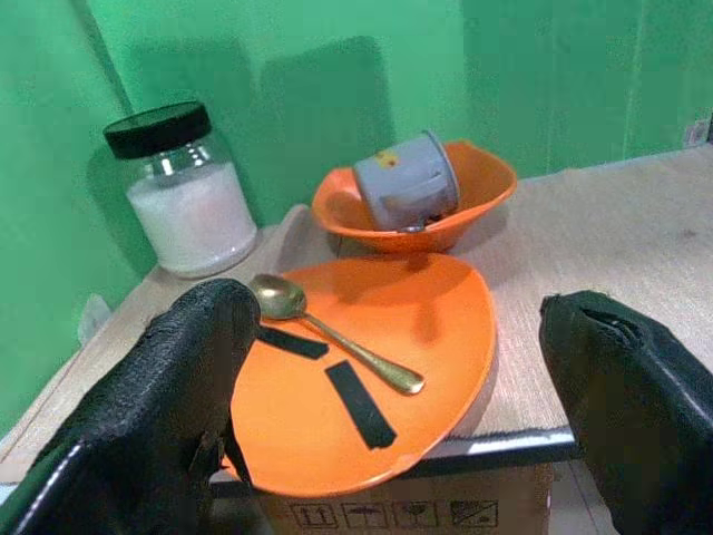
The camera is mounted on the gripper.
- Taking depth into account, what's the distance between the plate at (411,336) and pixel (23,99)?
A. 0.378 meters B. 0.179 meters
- A
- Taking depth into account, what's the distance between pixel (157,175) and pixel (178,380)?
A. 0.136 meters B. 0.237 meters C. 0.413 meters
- C
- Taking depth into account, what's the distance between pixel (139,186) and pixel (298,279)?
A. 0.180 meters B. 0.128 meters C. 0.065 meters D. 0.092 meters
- A
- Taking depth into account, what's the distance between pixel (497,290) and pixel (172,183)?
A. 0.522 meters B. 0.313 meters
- B
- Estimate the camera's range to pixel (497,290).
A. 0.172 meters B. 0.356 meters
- B
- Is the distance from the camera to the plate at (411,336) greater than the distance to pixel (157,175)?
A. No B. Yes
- A
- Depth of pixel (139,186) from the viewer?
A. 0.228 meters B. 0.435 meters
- B
